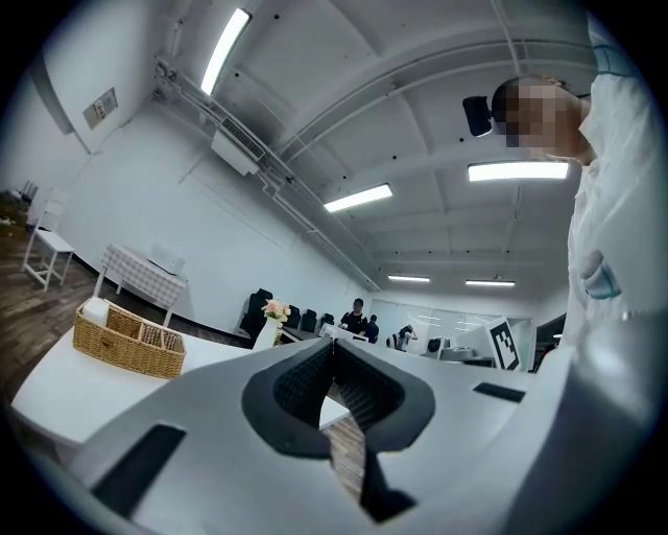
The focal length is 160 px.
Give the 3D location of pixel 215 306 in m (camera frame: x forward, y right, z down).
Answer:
(2.405, -2.130, 0.770)

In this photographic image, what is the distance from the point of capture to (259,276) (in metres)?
3.068

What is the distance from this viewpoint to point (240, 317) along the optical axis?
274.0 cm

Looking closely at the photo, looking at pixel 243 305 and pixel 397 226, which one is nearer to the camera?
pixel 243 305

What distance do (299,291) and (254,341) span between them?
1.579m

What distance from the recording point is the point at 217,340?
2152mm

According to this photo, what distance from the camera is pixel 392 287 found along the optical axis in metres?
5.539

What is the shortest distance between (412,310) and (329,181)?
14.876 feet

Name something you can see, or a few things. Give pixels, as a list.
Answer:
- box [127, 340]

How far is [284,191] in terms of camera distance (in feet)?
10.198

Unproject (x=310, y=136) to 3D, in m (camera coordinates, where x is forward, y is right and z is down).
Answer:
(2.219, -0.394, -2.150)

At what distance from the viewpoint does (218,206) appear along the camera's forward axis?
2.430 m

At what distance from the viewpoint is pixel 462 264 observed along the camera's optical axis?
386.0cm

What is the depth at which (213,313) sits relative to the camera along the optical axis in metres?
2.371

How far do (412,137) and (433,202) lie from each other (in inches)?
56.37

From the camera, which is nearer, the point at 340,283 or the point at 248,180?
the point at 248,180

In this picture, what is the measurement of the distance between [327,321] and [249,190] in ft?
12.682

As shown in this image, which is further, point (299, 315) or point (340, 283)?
point (340, 283)
